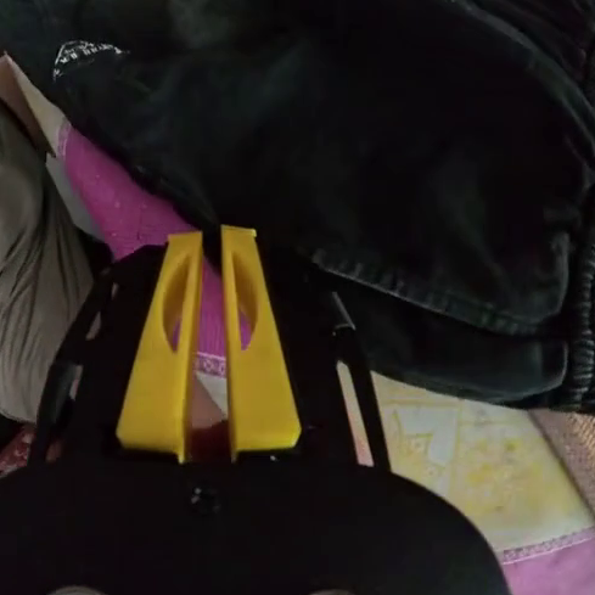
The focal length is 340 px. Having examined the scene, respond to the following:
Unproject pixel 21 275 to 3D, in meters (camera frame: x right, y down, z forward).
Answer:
(-0.303, -0.013, 0.301)

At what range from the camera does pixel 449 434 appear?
0.606 ft

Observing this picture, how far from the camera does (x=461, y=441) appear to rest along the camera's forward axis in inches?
7.21

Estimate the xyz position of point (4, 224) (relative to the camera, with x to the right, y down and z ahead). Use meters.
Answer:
(-0.319, -0.069, 0.280)

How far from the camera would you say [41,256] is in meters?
0.321

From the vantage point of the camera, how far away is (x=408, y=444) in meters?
0.187

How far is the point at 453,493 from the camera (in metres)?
0.181

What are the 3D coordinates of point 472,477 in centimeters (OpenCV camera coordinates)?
(10.5, 10.6, 18.1)

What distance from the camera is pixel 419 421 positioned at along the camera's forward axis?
18.7cm

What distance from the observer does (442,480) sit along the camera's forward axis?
182 millimetres

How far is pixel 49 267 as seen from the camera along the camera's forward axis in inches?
12.82

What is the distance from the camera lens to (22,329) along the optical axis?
0.985ft
